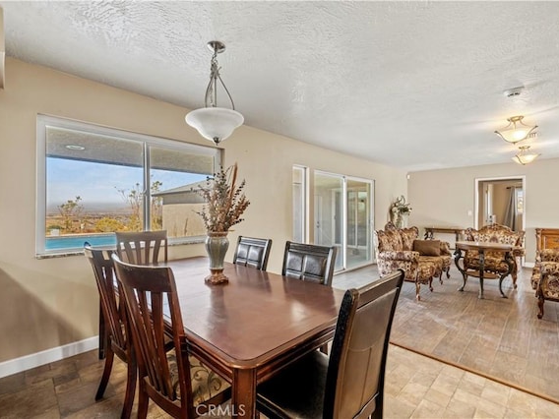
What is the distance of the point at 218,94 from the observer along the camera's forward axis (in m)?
2.79

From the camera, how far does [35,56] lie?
2084mm

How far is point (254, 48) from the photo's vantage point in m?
1.97

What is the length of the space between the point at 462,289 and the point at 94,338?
4942 millimetres

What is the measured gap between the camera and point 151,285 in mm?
1110

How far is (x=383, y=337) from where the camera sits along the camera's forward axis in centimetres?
125

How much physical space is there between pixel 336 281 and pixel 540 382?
2954 millimetres

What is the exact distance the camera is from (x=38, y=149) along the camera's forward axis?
226cm

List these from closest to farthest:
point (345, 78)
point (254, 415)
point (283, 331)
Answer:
1. point (254, 415)
2. point (283, 331)
3. point (345, 78)

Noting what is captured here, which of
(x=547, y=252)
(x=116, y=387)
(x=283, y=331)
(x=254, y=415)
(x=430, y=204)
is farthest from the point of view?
(x=430, y=204)

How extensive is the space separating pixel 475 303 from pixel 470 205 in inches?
159

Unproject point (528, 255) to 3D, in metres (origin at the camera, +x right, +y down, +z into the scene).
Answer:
(5.56, 1.02, 6.33)

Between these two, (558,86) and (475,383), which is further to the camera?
(558,86)

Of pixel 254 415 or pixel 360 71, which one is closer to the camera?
pixel 254 415

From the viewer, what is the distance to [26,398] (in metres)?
1.84

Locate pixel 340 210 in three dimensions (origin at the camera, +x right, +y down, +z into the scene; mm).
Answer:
(1259, 30, 5842)

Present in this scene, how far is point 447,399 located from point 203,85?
3133 mm

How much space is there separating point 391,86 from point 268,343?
2.48 metres

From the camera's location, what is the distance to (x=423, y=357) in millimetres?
2461

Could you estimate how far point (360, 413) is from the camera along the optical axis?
122 cm

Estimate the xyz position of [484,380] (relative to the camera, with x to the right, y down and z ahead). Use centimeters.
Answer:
(155, 129, 213)

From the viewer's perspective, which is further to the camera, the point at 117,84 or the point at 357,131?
the point at 357,131

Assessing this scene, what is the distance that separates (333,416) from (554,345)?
2951 mm
